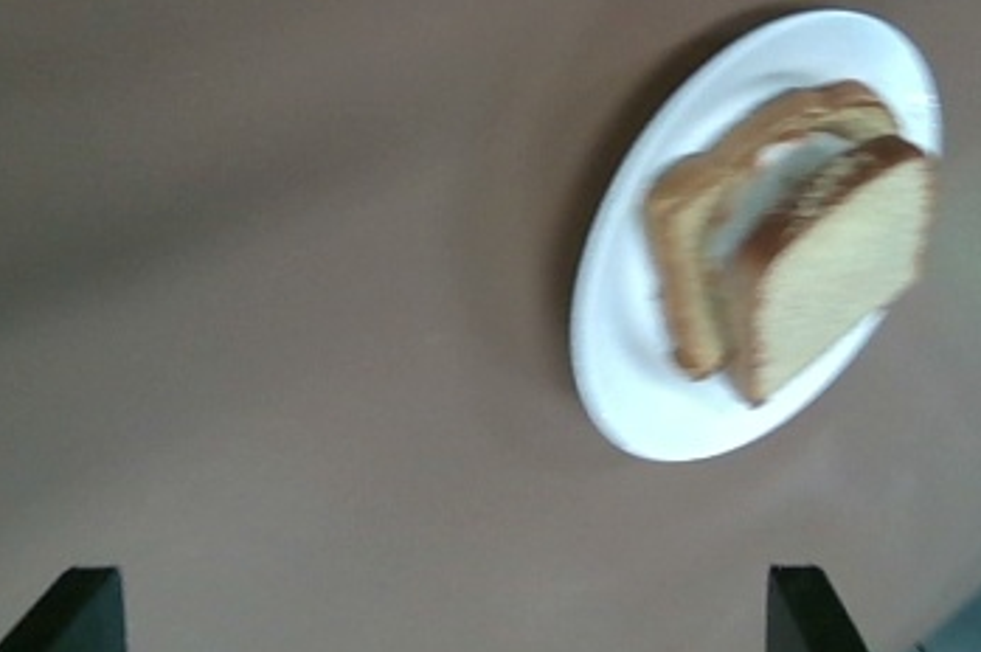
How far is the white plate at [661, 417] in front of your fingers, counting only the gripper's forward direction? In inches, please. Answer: about 14 inches
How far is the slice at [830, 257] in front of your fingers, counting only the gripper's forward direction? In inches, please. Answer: about 12 inches
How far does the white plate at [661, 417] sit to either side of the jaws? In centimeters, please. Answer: 8 centimeters to the right
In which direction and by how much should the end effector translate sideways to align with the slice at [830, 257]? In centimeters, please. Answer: 14 centimeters to the right
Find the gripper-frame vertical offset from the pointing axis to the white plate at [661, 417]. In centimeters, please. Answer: 8 centimeters down
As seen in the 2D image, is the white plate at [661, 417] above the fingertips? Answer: yes
